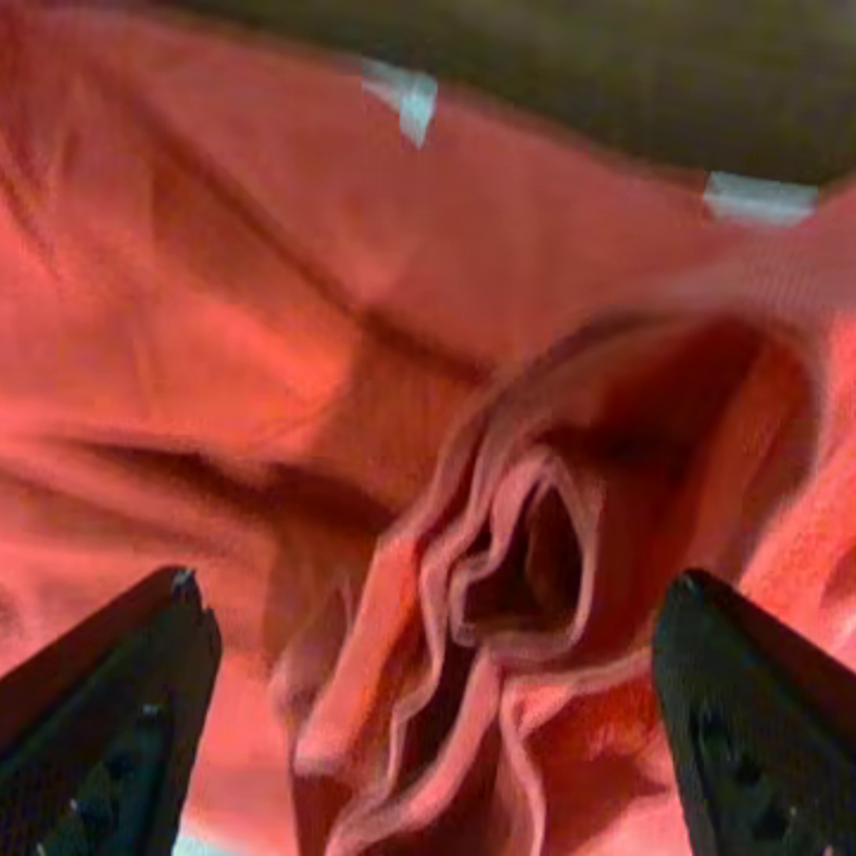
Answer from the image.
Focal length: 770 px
how far is the hand from the cloth @ (122, 322) at the finger tips
Report lengths in centimetres. Tell me briefly.
From the end effector fingertips to the cloth @ (122, 322) it is 9.0 cm.
